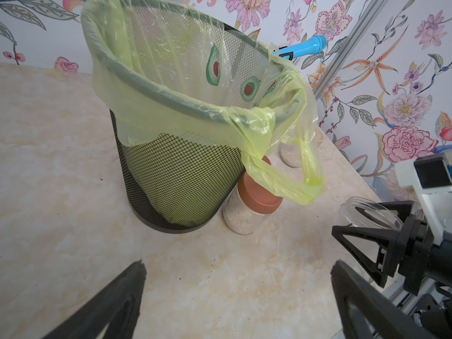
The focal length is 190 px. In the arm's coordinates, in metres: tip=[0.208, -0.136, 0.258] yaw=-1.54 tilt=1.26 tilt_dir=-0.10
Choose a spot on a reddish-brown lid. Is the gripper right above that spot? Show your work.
Reddish-brown lid: pixel (255, 195)
Where the gripper would land: (173, 329)
Gap right in the picture: about 0.082 m
Gap up in the picture: about 0.154 m
Picture right, in the arm's axes = (cos(yaw), sin(yaw)) = (cos(-1.54), sin(-1.54)) = (0.031, -1.000)
Picture up, in the arm's axes = (-sin(yaw), cos(yaw)) = (1.000, 0.031)
Move = gap right * picture right + gap up * picture up = 0.082 * (0.031, -1.000) + 0.154 * (1.000, 0.031) = (0.157, -0.077) m
Goal = tip + move = (0.208, -0.136) + (0.157, -0.077) = (0.365, -0.213) m
Distance to move = sqrt(0.157^2 + (-0.077)^2) = 0.175 m
Lined up (within 0.02 m)? 0.175 >= 0.02, so no
